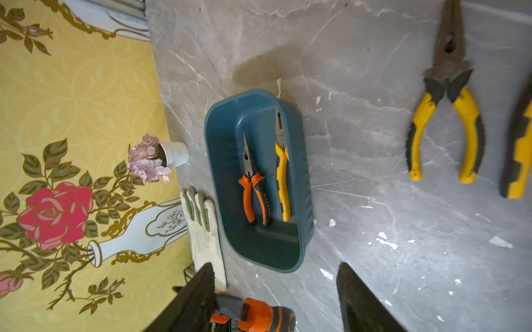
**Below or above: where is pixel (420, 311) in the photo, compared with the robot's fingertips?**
below

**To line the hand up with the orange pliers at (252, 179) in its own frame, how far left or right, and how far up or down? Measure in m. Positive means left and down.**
[+0.036, +0.078]

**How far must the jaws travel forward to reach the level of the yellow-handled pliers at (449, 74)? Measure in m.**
0.129

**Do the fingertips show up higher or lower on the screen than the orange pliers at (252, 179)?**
lower

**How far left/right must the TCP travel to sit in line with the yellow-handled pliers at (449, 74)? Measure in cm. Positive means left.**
-16.3

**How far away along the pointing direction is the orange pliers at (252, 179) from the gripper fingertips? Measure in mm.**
225

